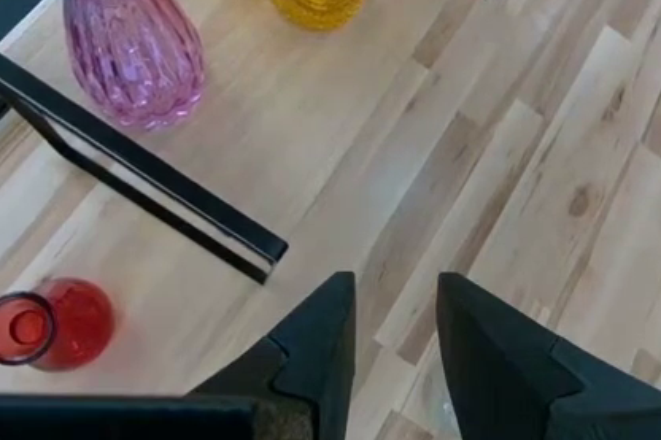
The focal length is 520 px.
Q: Which direction in the camera image, left or right, would you advise sending the gripper so it ends up nearer the red vase located at (43, 326)? Answer in JSON.
A: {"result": "left"}
Q: On a round trip from its current spot to the red vase located at (43, 326) and back, does the gripper's outbound leg head left in the camera view? Answer in JSON.
A: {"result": "yes"}
